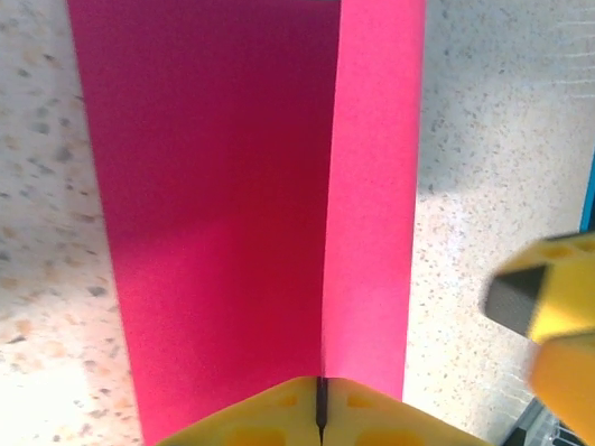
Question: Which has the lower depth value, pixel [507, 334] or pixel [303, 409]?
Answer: pixel [303, 409]

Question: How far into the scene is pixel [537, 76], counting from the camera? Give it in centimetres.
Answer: 31.6 centimeters

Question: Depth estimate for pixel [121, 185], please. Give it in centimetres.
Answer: 11.3 centimeters

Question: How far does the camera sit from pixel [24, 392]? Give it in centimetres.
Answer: 10.6 centimeters

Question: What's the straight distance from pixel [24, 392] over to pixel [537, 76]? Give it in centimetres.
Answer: 35.4 centimeters

